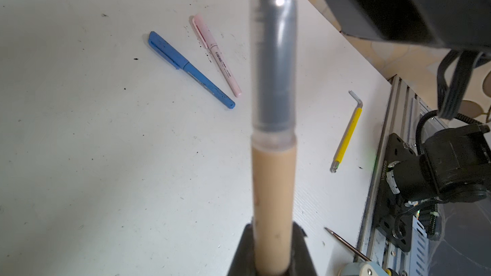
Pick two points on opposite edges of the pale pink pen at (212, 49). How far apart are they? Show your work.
True size ≈ 13.8 cm
Opposite edges: (192, 16), (240, 95)
Size in pixels = sqrt((240 - 192)^2 + (95 - 16)^2) = 92 px
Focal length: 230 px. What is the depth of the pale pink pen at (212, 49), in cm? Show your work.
Distance = focal length * true size / size in pixels = 230 * 13.8 / 92 = 34.5 cm
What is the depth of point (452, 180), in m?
0.295
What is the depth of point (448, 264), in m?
0.378
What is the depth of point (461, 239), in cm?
42.4
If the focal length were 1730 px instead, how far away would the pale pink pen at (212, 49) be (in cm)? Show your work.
Distance = focal length * true size / size in pixels = 1730 * 13.8 / 92 = 259.5 cm
